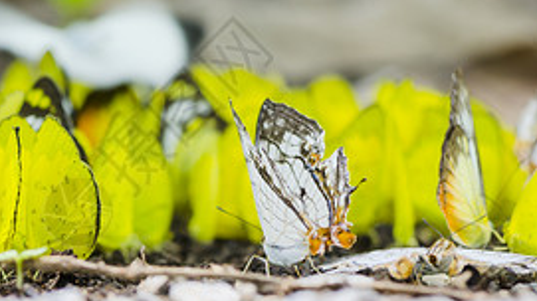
(1) In the real world, how long is the white butterfly with black markings seen at (296,185)?
Solution: 0.032 metres
(2) Distance from the twig seen at (232,276) to the white butterfly with black markings seen at (296,185)?
Solution: 0.029 metres
